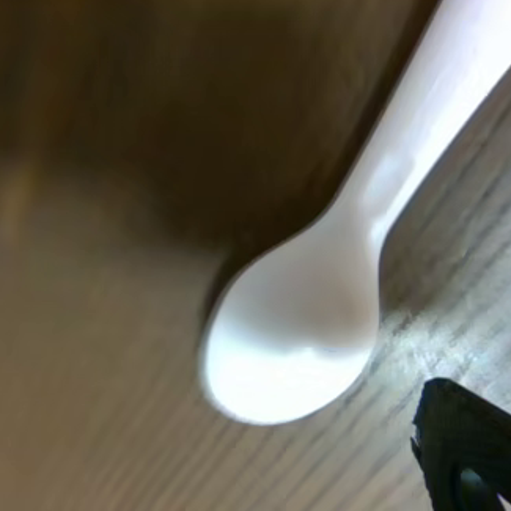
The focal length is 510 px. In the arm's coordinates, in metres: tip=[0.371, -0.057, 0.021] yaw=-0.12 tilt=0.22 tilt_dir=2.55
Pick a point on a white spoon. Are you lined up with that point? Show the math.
White spoon: at (291, 335)
Spot straight below the gripper: (202, 342)
Offset right in the picture ≈ 0.019 m
Offset up in the picture ≈ 0.005 m
Picture right, in the arm's axes = (cos(yaw), sin(yaw)) = (cos(-0.12), sin(-0.12)) = (0.993, -0.120)
Picture up, in the arm's axes = (-sin(yaw), cos(yaw)) = (0.120, 0.993)
Move = offset right * picture right + offset up * picture up = 0.019 * (0.993, -0.120) + 0.005 * (0.120, 0.993) = (0.019, 0.003) m
New position = tip + move = (0.371, -0.057) + (0.019, 0.003) = (0.390, -0.054) m
Distance to move = sqrt(0.019^2 + 0.003^2) = 0.019 m
Lined up (within 0.02 m)? 0.019 < 0.02, so yes
